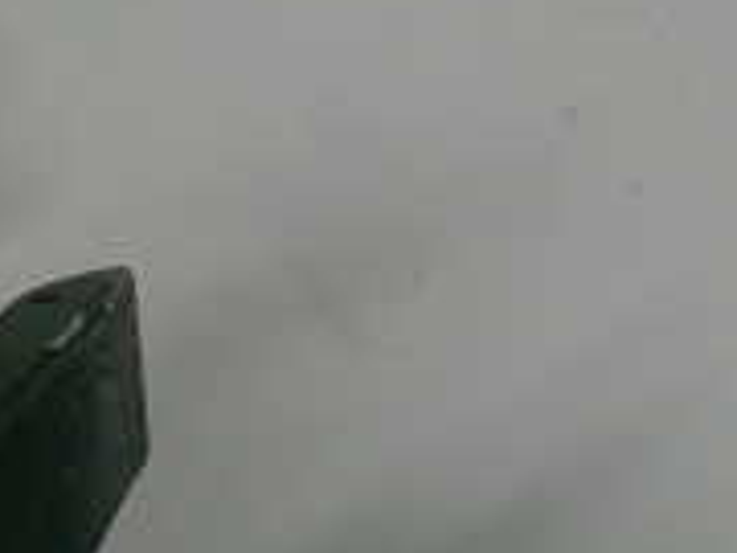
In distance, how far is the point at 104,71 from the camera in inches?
7.02

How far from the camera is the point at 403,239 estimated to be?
6.61 inches

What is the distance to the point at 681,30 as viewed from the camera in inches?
8.10

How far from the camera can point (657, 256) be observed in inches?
6.83

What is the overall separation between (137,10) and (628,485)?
135 millimetres

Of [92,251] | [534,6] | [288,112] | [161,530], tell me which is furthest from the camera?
[534,6]

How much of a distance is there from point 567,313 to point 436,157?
0.041m

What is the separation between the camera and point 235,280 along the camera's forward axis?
0.159m

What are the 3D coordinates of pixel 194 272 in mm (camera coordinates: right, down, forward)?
(-31, -1, 159)

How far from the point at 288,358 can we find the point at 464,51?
0.270ft

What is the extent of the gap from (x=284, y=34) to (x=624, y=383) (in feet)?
0.327

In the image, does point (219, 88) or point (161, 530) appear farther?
point (219, 88)

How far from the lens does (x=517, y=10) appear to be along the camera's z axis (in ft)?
0.661

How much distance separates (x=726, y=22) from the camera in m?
0.209

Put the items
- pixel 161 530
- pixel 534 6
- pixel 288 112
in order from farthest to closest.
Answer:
1. pixel 534 6
2. pixel 288 112
3. pixel 161 530

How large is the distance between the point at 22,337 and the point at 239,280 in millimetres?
81

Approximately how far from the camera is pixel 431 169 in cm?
17.7

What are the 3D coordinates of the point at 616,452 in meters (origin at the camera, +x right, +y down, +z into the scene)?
(0.043, 0.030, 0.152)

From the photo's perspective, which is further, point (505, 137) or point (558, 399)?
point (505, 137)

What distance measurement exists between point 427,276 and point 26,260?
7.1 cm

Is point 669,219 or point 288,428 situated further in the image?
point 669,219

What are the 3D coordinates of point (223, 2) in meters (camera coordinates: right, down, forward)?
(-0.031, -0.059, 0.191)

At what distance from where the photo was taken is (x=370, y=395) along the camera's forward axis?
152 mm
